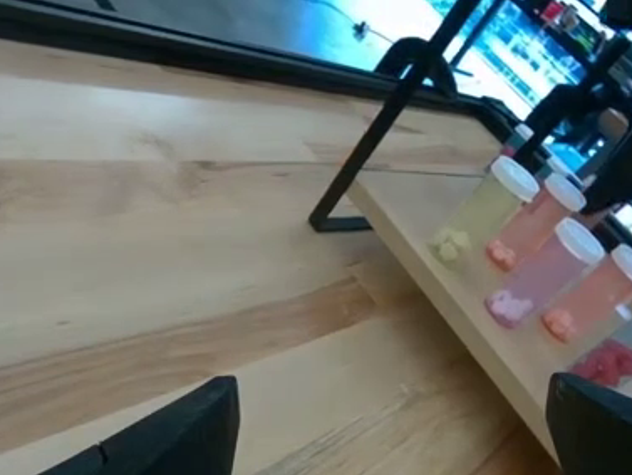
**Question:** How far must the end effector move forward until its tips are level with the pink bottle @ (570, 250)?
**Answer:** approximately 16.1 centimeters

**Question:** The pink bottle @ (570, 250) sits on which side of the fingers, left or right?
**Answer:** right

